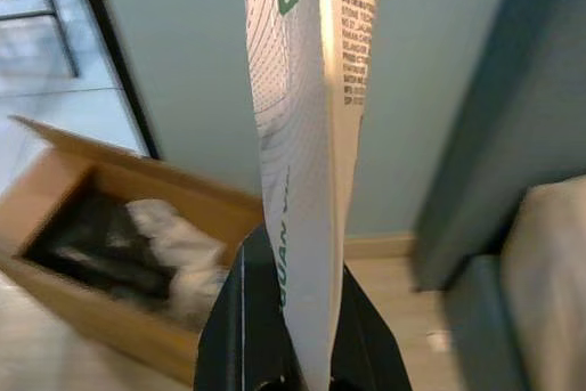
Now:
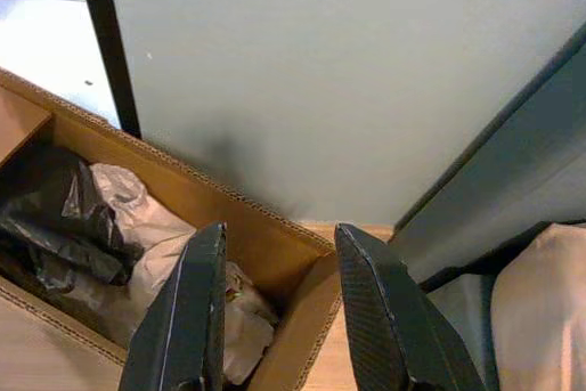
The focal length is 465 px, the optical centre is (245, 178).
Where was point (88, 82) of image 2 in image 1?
hidden
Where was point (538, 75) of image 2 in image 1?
[480, 62]
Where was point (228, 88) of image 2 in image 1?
[231, 118]
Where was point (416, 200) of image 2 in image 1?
[424, 201]
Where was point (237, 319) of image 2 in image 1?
hidden
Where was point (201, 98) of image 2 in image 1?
[211, 131]
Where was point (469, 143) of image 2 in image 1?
[448, 135]
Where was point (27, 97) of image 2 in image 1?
[76, 150]
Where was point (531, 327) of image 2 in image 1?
[530, 281]
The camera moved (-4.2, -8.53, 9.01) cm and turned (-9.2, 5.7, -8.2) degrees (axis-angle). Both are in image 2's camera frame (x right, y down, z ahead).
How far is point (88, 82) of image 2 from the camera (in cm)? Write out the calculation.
Same point in image 1: hidden, so can't triangulate
Estimated depth ≈ 96.0 cm
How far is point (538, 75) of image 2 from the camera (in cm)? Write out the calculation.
Same point in image 1: (480, 62)
Lens distortion: small
With the camera's turn undone = (480, 62) rotated by (9.2, -5.7, 8.2) degrees = (453, 19)
Disparity in x = 453 − 538 = -85 px
Pixels from centre = 453 − 245 = 208 px
Depth = (focal length × move right − pixels from centre × move ahead) / disparity = (465 × (-4.2) − 208 × 9.01) / (-85) = (-1953 − 1874.08) / (-85) = -3827.08 / (-85) = 45.0 cm
